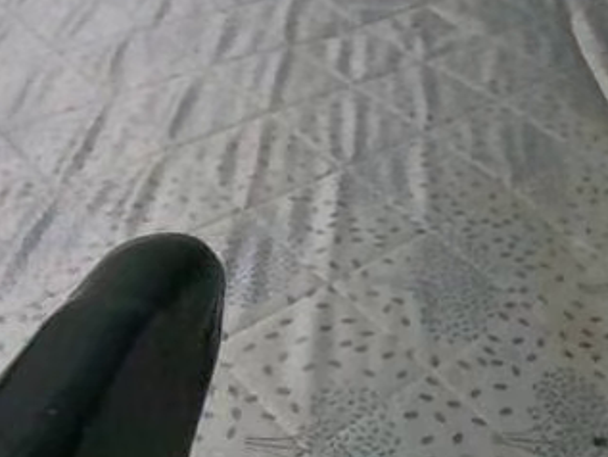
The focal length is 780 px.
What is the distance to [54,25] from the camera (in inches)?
30.94

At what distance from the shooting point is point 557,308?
1.733 ft

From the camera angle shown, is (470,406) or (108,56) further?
(108,56)

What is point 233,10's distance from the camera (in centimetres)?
82.0

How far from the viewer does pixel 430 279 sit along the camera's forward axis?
54.4 centimetres

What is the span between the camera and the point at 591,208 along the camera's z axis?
0.609 metres

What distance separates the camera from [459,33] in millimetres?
809

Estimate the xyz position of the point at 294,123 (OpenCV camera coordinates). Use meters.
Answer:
(-0.006, -0.089, 0.677)

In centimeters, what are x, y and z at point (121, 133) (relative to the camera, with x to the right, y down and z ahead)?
(-14.4, -7.7, 66.1)

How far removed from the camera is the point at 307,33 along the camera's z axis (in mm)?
793

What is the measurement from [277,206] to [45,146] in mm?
193

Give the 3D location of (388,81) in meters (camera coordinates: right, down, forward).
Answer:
(0.081, -0.138, 0.733)

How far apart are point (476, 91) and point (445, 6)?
0.550 feet

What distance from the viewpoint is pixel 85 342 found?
2.97 inches

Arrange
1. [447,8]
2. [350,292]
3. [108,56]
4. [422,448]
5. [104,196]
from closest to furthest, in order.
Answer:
[422,448] < [350,292] < [104,196] < [108,56] < [447,8]

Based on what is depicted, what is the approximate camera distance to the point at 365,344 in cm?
50.1

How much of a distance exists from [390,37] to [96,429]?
76.4cm

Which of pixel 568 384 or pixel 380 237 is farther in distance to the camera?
pixel 380 237

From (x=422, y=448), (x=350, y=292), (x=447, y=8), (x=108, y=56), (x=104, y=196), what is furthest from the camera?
(x=447, y=8)

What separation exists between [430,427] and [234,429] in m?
0.113

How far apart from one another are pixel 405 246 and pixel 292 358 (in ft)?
0.427

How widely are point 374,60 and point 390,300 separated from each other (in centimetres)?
31.5

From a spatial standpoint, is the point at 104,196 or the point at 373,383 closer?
the point at 373,383
